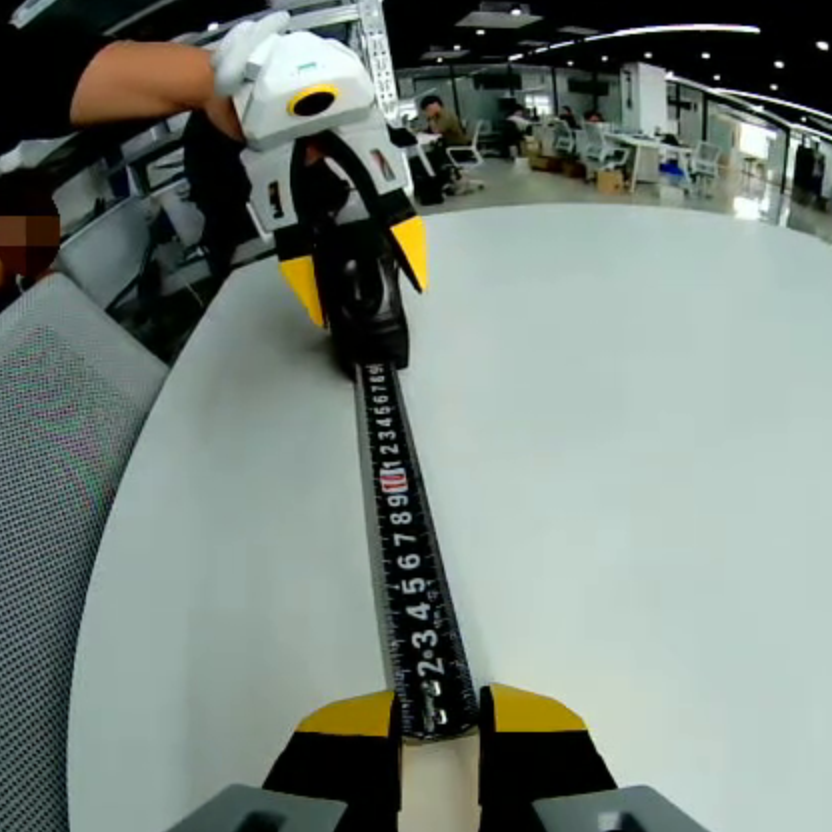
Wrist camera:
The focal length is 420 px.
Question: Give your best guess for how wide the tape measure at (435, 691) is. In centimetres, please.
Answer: 2.3 cm

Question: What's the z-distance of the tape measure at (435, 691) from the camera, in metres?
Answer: 0.114 m

